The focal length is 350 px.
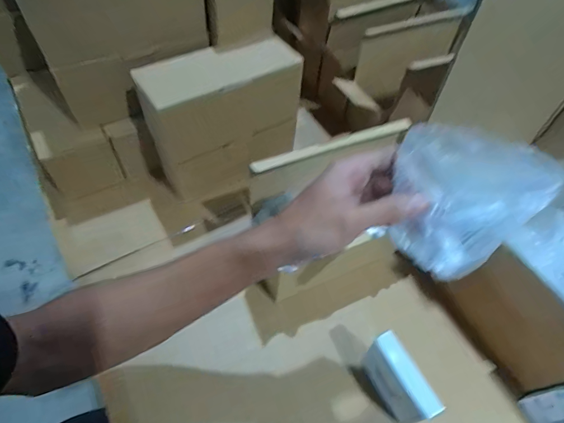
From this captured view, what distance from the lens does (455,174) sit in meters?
0.257

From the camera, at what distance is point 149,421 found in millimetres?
395

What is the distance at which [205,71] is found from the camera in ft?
1.668

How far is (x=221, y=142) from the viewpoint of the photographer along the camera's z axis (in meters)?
0.516

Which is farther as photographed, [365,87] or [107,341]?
[365,87]

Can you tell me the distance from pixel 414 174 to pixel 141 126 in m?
0.417

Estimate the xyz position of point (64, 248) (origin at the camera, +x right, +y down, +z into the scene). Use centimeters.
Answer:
(-32.0, 5.5, 51.9)

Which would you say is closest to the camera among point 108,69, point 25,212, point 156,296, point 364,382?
point 156,296

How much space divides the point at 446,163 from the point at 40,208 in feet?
5.172

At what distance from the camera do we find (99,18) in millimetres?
426

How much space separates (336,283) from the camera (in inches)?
19.58

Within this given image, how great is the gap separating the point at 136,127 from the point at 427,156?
42.8 centimetres

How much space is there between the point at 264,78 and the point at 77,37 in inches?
9.25

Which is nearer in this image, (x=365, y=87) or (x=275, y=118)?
(x=275, y=118)

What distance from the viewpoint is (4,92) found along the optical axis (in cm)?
146.3

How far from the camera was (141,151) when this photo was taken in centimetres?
55.1

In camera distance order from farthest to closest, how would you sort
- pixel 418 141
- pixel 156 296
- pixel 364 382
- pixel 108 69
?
pixel 108 69 → pixel 364 382 → pixel 156 296 → pixel 418 141

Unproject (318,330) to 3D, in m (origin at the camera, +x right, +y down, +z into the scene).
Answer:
(0.048, 0.156, 0.465)

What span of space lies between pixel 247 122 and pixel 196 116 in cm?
8.4

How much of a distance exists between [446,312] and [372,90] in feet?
1.331

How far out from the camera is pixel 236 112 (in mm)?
489

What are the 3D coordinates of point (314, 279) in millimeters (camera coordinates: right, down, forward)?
(46, 95, 496)

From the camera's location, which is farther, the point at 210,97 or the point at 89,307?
the point at 210,97
